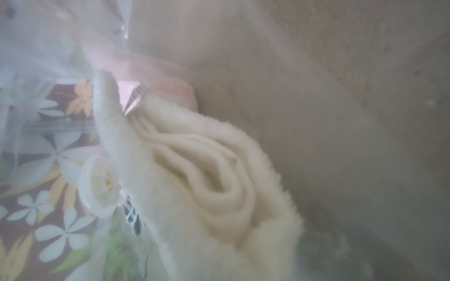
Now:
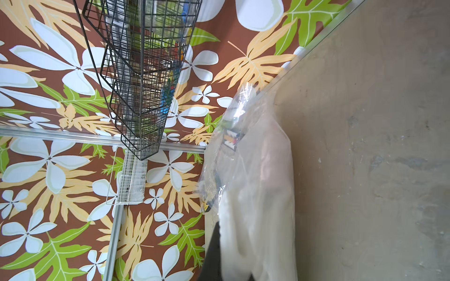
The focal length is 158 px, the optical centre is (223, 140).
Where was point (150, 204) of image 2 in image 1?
[22, 220]
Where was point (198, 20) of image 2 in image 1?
out of view
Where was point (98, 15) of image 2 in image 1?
out of view
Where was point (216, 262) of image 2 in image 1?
on the gripper
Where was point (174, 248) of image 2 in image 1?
[84, 268]
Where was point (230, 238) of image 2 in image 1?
moved
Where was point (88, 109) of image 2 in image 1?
out of view
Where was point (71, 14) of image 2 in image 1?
out of view
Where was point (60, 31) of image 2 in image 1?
out of view
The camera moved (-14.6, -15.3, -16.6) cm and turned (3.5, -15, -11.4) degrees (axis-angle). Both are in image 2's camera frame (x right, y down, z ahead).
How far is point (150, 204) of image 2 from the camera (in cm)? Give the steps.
Match in image 1: (22, 220)
Lens distortion: small, but non-square pixels can throw off triangulation
Depth by eye: about 80.0 cm
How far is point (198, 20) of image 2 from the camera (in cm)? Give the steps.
Match in image 1: out of view, so can't triangulate
Depth by eye: about 32.7 cm
